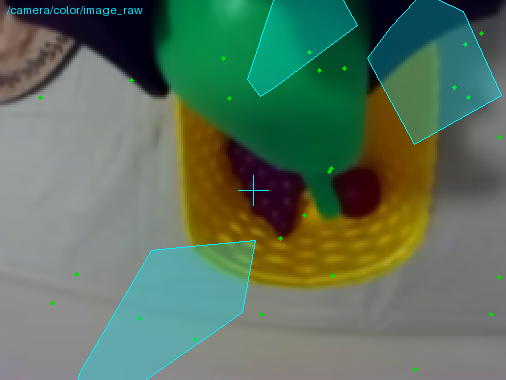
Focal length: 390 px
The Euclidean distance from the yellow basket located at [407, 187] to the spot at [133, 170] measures 28.2cm.
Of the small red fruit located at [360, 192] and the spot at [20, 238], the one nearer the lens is the small red fruit located at [360, 192].
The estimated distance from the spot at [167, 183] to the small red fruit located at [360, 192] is 20.2cm.
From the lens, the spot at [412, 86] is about 27.4cm away.
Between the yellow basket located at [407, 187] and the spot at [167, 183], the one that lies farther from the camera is the spot at [167, 183].
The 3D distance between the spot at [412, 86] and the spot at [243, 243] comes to 19.7cm.
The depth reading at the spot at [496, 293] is 42.9cm.
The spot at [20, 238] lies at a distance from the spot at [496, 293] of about 64.1cm.
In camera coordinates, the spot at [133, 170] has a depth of 41.6cm.
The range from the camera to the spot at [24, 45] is 37.1cm.
